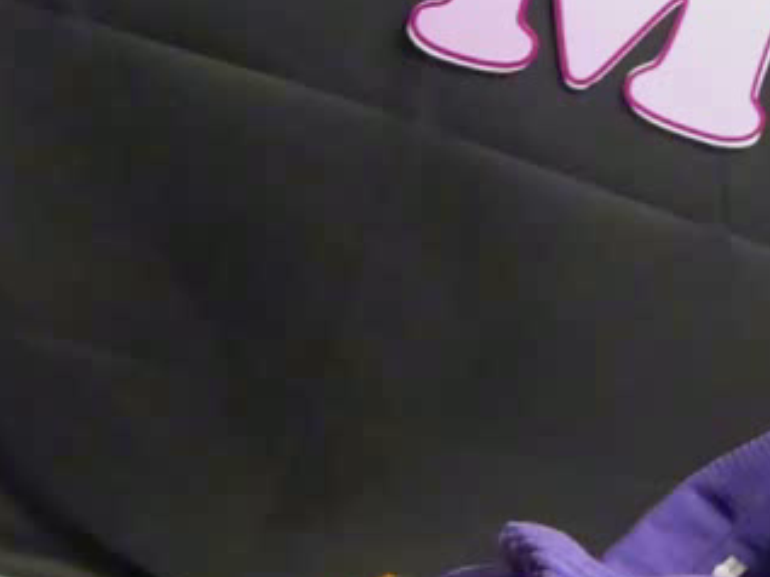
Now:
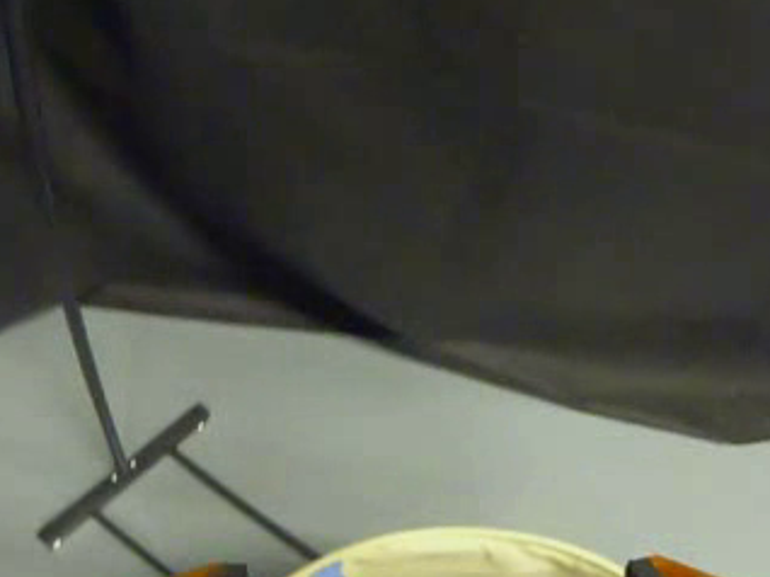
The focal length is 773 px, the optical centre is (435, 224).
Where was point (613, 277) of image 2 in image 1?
[421, 575]
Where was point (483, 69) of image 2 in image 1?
[282, 380]
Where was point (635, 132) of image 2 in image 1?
[436, 442]
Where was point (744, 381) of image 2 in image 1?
out of view
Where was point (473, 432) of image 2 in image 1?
out of view
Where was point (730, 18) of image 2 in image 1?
[531, 333]
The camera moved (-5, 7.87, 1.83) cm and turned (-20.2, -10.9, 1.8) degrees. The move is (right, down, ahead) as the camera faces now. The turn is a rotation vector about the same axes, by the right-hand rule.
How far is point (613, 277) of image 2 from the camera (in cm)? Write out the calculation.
Match in image 1: (421, 575)
Lens distortion: too large to triangulate
Depth by eye ~ 88.1 cm
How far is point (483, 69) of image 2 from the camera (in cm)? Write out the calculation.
Match in image 1: (282, 380)
Lens distortion: too large to triangulate
Depth by eye ~ 72.3 cm
